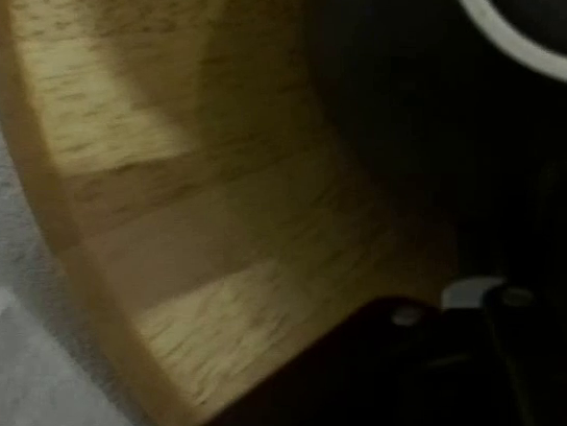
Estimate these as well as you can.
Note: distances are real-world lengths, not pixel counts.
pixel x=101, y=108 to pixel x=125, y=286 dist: 0.045 m
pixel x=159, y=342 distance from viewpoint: 0.197 m
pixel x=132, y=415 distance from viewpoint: 0.209 m
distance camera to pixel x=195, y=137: 0.209 m
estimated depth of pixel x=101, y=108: 0.203 m
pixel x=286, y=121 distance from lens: 0.216 m
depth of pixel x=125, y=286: 0.199 m
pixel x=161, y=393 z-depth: 0.196 m
